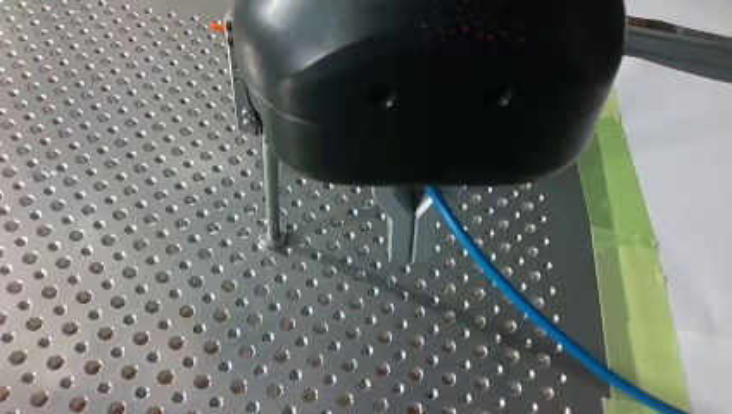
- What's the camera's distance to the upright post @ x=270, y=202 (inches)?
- ~12.4 in.
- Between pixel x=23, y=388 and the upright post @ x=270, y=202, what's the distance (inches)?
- ~6.5 in.
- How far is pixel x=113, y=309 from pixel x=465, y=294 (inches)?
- ~8.6 in.
